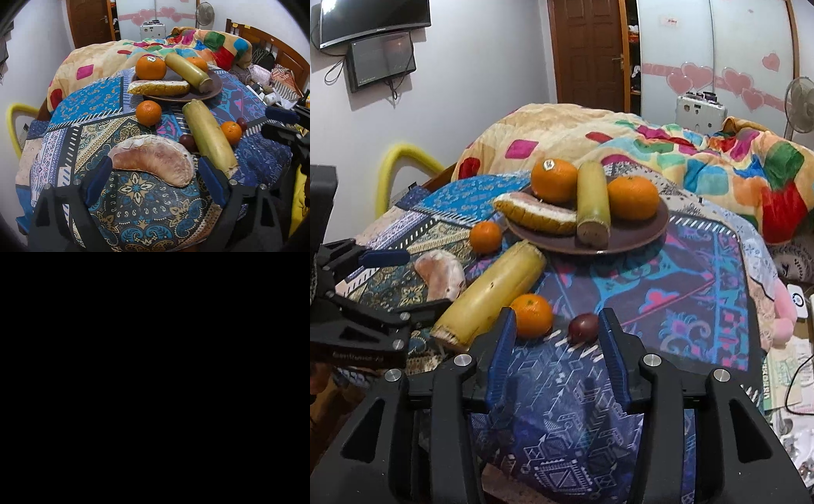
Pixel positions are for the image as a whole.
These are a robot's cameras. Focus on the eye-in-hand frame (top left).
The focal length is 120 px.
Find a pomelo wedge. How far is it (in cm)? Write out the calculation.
Location: (155, 162)
Endpoints: (148, 173), (159, 136)
Span in pixels = sqrt((159 - 148)^2 + (173 - 136)^2) = 39 px
Real span ≈ 4.2 cm
Distance = focal length * real span / span in pixels = 120 * 4.2 / 39 = 12.9 cm
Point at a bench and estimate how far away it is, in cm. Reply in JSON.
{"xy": [93, 136], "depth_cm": 17.0}
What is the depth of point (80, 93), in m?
0.256
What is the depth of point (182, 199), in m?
0.101
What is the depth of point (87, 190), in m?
0.060
